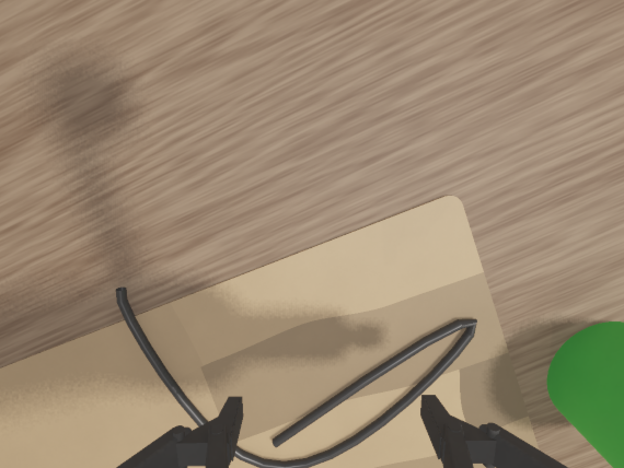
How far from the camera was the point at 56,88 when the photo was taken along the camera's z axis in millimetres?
193

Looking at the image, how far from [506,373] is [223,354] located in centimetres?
17.7

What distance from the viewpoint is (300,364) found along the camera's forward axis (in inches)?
9.17

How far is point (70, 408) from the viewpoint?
0.778ft

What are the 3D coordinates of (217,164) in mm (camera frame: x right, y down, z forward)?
(-52, -38, 205)

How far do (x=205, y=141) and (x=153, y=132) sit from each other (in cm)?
2.8

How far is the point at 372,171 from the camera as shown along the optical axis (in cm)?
20.7

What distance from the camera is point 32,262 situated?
0.709 ft

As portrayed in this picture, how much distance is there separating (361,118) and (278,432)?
0.663 ft

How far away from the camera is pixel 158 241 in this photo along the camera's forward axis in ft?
0.703

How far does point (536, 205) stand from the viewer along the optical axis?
0.214 m

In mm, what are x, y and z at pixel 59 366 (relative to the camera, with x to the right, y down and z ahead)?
(-155, 82, 230)

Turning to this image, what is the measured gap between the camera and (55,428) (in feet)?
0.788

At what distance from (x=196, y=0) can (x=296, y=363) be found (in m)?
0.209

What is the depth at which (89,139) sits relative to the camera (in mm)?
200

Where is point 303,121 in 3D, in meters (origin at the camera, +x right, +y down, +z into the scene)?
(-0.004, -0.061, 0.200)

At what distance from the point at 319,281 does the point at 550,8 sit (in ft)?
0.618
